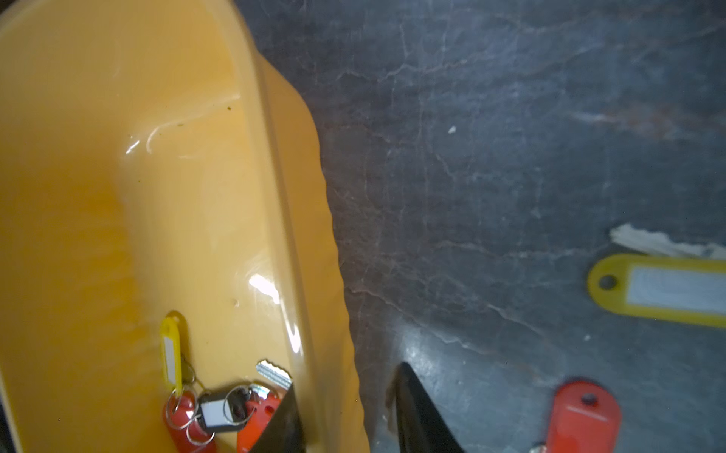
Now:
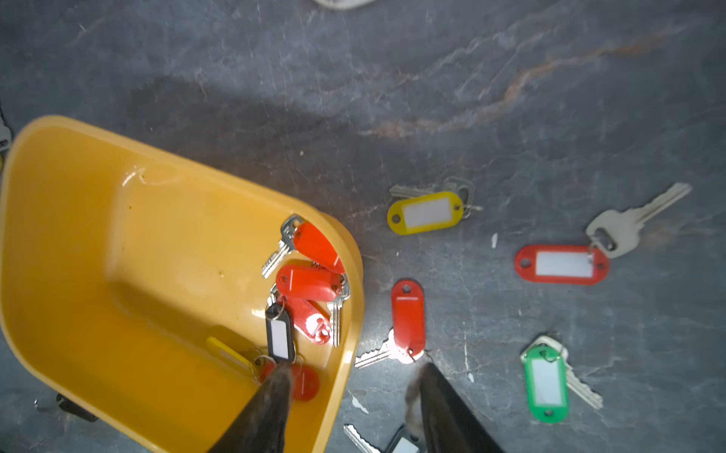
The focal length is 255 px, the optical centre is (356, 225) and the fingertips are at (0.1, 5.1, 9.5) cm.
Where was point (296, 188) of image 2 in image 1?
[428, 187]
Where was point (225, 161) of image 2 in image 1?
[317, 115]
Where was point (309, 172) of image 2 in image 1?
[459, 165]
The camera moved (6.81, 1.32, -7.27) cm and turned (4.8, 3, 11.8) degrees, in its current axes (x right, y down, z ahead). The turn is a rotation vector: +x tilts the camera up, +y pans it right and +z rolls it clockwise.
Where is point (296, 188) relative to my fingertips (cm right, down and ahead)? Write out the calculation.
Match in image 1: (428, 187)
Lens distortion: small
With the camera's turn undone = (428, 187) rotated by (-4.8, -3, -11.8) degrees = (406, 197)
Shift in x = 406 − 296 = 110 px
Pixels from centre = 406 − 356 = 50 px
Depth = (focal length × move right − pixels from centre × move ahead) ÷ shift = (255 × 6.81 − 50 × (-7.27)) ÷ 110 = (1736.55 − (-363.5)) ÷ 110 = 2100.05 ÷ 110 = 19.1 cm
Right of the camera ≈ -4.4 cm
Down from the camera ≈ -2.6 cm
From the fingertips = (right, down, depth) − fingertips = (-4.4, -2.6, 19.1) − (0.1, 5.1, 9.5) = (-4.5, -7.7, 9.6) cm
Would the fingertips close on that exact spot? no
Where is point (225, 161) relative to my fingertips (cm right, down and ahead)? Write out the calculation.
Match in image 1: (317, 115)
Lens distortion: small
With the camera's turn undone = (317, 115) rotated by (-4.8, -3, -11.8) degrees = (286, 150)
Shift in x = 286 − 225 = 61 px
Pixels from centre = 286 − 356 = -70 px
Depth = (focal length × move right − pixels from centre × move ahead) ÷ shift = (255 × 6.81 − (-70) × (-7.27)) ÷ 61 = (1736.55 − 508.9) ÷ 61 = 1227.65 ÷ 61 = 20.1 cm
Right of the camera ≈ -10.2 cm
Down from the camera ≈ -4.7 cm
From the fingertips = (right, down, depth) − fingertips = (-10.2, -4.7, 20.1) − (0.1, 5.1, 9.5) = (-10.3, -9.8, 10.6) cm
Would the fingertips close on that exact spot? no
